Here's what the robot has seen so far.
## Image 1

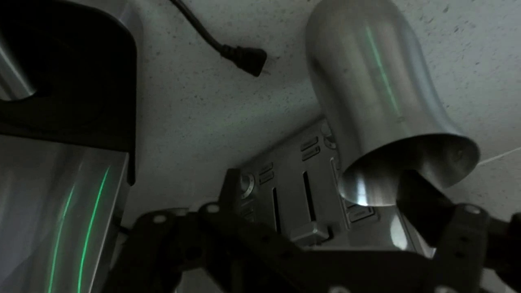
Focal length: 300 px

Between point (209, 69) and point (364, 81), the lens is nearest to point (364, 81).
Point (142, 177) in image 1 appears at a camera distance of 0.461 m.
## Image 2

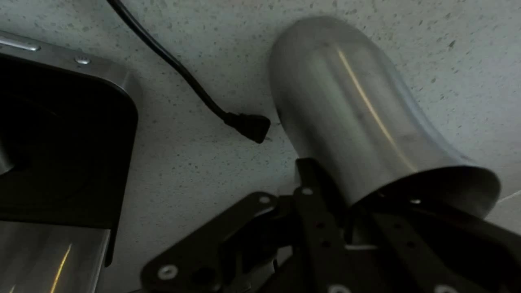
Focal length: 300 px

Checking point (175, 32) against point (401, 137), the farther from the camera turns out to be point (175, 32).
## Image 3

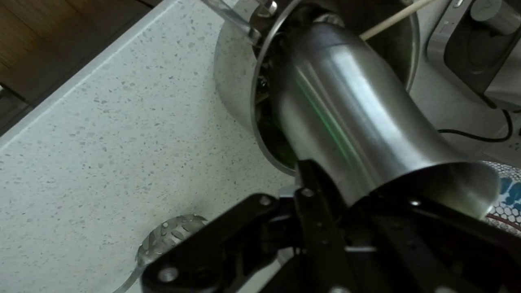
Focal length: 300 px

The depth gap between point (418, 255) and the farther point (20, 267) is 0.207 m.
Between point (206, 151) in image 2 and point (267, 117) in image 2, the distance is 0.072 m.
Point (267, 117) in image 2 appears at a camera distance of 0.287 m.
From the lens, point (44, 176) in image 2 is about 0.245 m away.
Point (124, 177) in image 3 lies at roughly 0.301 m from the camera.
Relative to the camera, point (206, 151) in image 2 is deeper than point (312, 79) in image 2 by 0.138 m.
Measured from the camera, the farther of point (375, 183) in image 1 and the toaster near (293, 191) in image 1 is the toaster near (293, 191) in image 1.
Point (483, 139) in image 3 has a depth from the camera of 0.611 m.
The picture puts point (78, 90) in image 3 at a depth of 0.248 m.
